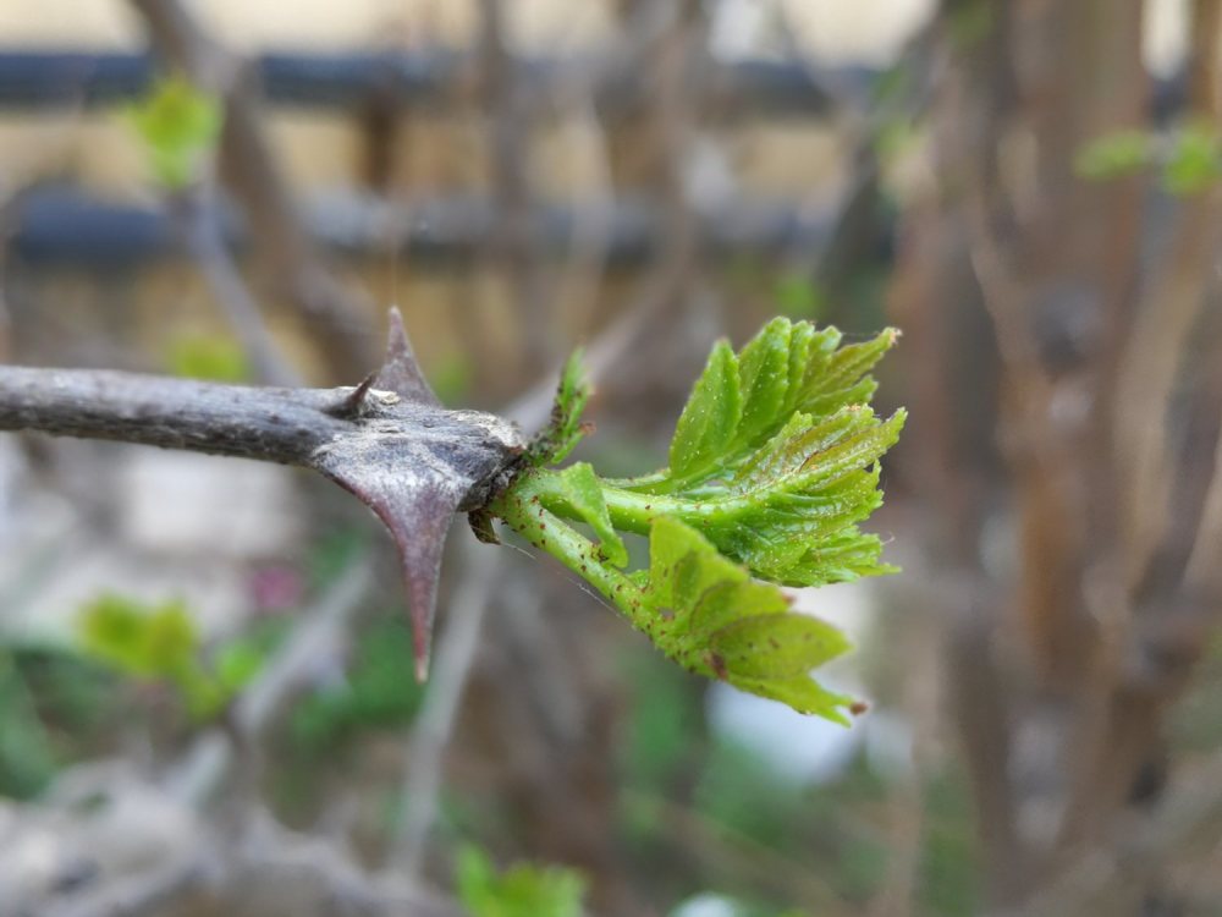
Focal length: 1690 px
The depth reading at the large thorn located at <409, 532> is 9.7cm.
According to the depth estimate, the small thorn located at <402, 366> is 11.1cm from the camera.
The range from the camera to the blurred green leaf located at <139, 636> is 22.1cm.
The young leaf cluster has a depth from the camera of 11.2cm.
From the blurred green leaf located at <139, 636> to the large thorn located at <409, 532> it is 13.5cm.
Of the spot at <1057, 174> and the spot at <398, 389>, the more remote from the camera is the spot at <1057, 174>.
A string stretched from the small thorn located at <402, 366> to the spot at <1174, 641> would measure 19.4cm.
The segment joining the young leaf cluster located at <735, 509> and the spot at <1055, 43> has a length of 21.8cm.
